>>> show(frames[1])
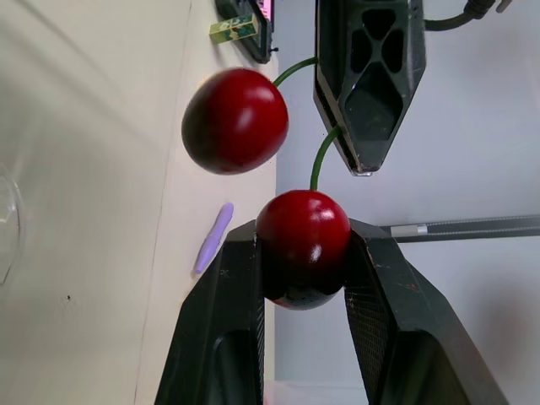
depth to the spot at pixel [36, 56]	8.8 inches
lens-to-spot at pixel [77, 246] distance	9.3 inches
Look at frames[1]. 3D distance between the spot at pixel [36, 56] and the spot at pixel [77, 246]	5.2 inches
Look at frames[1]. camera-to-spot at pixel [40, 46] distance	8.9 inches
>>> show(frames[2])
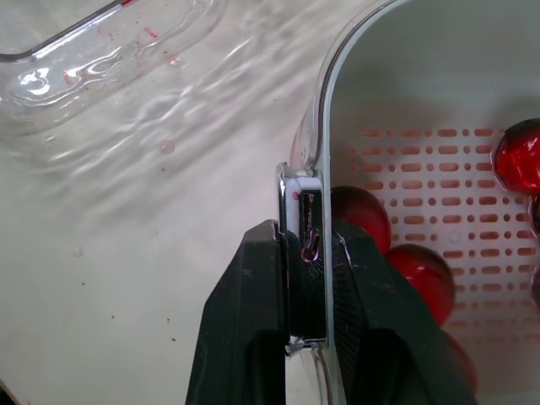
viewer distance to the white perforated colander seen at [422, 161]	5.5 inches
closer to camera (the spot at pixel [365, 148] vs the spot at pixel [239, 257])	the spot at pixel [239, 257]
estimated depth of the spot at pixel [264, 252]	2.9 inches
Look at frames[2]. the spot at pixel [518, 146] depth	5.1 inches
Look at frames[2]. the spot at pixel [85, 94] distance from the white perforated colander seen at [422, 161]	5.9 inches
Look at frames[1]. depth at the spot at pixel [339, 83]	3.5 inches
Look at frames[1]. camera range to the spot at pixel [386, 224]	29.8 inches
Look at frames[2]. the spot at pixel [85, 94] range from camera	5.7 inches
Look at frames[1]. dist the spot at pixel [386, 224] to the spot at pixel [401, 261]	28.7 inches
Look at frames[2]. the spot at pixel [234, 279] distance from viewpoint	2.7 inches
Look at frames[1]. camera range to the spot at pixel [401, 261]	2.8 inches
